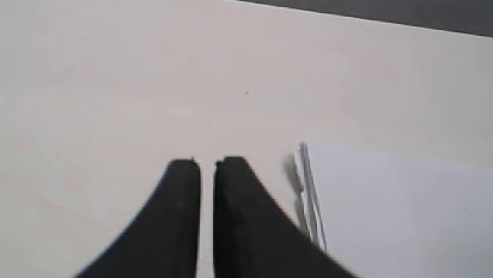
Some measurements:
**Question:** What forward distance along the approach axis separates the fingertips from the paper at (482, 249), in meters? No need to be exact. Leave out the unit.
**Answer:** 0.23

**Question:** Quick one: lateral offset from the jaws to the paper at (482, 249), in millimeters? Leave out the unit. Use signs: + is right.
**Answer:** 186

